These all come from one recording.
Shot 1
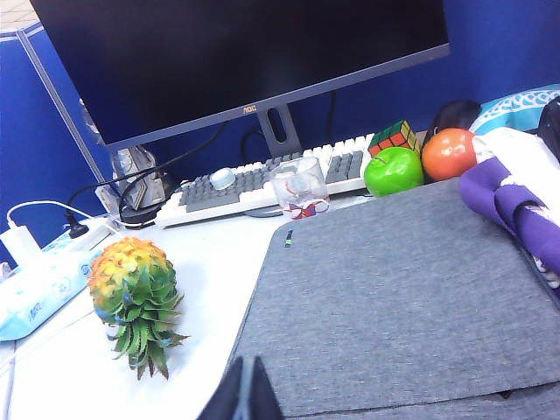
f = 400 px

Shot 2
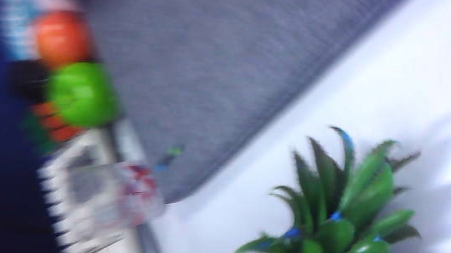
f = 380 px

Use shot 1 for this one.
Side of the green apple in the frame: right.
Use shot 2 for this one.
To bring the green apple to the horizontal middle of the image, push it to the right.
